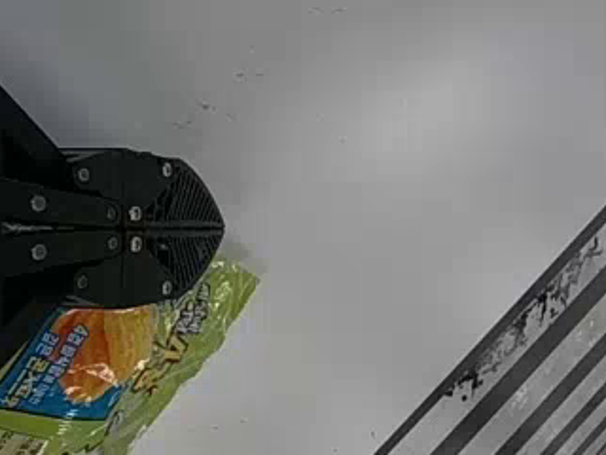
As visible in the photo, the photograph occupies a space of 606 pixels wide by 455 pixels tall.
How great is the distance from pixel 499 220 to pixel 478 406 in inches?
95.69

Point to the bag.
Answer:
[194,328]

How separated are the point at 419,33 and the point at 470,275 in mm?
232

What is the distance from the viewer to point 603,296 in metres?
2.536

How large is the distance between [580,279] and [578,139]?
7.781 feet

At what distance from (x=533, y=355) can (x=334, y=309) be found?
2.623 m

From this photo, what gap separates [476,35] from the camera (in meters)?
0.264

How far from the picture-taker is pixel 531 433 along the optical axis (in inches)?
120.98

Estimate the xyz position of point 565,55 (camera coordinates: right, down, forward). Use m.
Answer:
(0.212, -0.139, 0.310)

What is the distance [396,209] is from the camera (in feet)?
0.981

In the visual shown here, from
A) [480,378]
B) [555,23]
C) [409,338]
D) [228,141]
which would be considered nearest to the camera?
[228,141]

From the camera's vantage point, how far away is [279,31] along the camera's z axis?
0.695ft

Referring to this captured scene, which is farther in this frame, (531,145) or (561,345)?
(561,345)

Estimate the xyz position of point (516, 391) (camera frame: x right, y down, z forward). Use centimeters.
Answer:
(138.8, 107.1, 254.1)

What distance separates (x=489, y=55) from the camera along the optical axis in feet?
0.907

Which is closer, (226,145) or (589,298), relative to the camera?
(226,145)

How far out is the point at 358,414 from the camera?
0.395m

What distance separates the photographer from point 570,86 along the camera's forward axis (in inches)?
12.95
